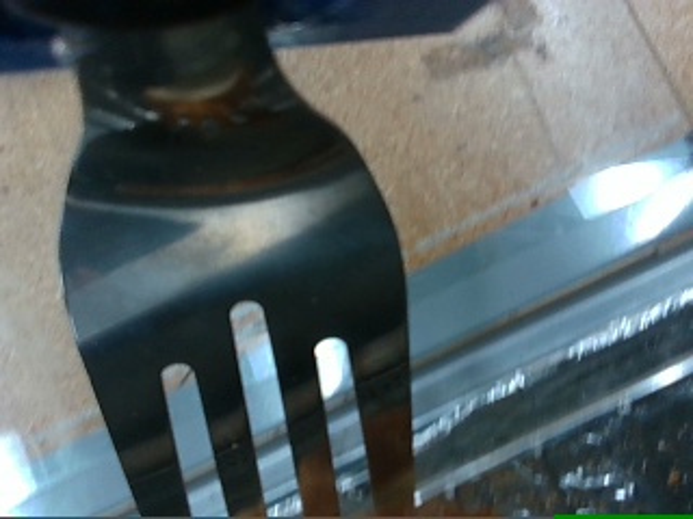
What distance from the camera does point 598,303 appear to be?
0.564ft

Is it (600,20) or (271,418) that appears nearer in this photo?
(271,418)

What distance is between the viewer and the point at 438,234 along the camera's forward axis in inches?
9.97

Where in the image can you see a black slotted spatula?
[239,260]

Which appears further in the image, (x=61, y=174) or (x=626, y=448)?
(x=61, y=174)

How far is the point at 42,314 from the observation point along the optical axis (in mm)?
265

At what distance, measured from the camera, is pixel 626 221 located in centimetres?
18.1

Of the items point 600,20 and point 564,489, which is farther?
point 600,20

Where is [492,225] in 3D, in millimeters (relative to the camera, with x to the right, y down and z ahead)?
(52, -12, 253)

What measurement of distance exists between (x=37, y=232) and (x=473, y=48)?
183 millimetres

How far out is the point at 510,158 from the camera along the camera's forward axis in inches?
9.86

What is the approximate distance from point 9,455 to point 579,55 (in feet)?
0.89

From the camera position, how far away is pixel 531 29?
246mm

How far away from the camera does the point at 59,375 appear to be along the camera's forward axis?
267mm

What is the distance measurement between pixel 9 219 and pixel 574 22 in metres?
0.23

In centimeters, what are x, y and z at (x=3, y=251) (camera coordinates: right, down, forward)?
(-14.0, -0.2, 26.5)

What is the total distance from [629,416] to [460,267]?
0.06m

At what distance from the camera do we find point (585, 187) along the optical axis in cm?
18.6
